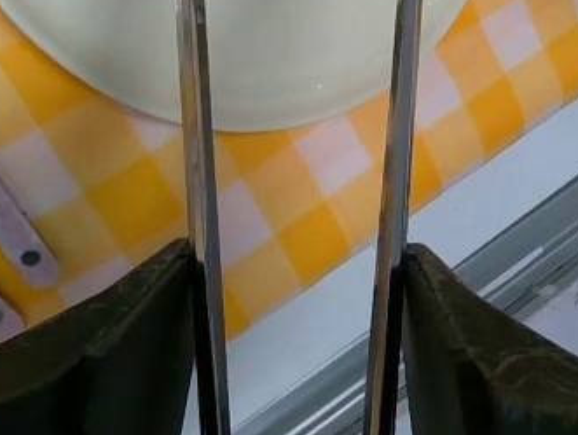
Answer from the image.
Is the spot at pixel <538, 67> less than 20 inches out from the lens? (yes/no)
yes
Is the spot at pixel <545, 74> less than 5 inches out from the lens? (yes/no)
no
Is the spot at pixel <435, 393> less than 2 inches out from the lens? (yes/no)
no
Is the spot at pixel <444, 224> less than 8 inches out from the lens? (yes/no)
no
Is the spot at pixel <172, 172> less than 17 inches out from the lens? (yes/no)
yes
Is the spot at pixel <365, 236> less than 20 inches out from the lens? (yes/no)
yes
